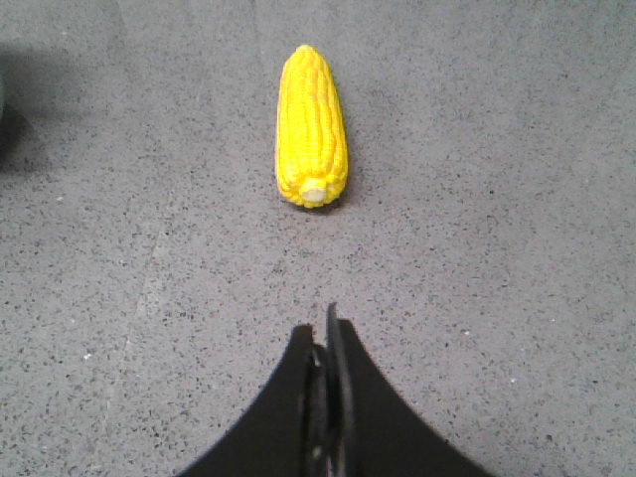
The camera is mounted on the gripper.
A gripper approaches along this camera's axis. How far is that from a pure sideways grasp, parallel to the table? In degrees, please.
52
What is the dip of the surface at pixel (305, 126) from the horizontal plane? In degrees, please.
6
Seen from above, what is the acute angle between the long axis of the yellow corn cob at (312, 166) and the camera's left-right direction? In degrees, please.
87
